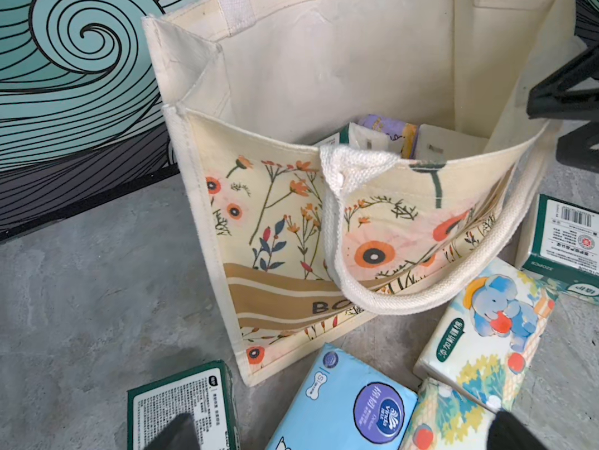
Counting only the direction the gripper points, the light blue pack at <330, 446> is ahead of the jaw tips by 13.8 cm.
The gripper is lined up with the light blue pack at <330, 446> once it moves 1.0 cm to the left and 22.5 cm down.
